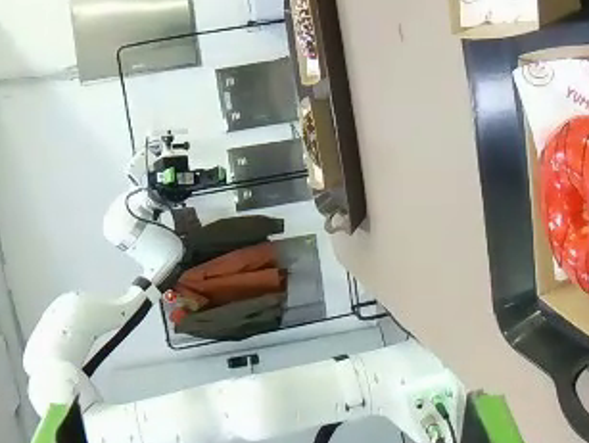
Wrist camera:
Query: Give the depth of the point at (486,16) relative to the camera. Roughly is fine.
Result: around 0.43 m
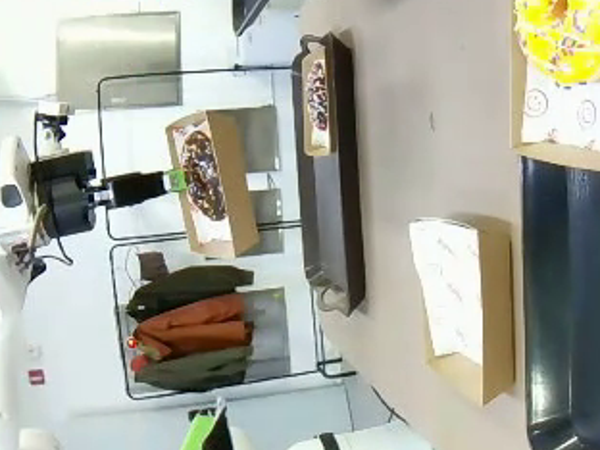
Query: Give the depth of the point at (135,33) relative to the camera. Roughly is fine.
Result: around 4.37 m
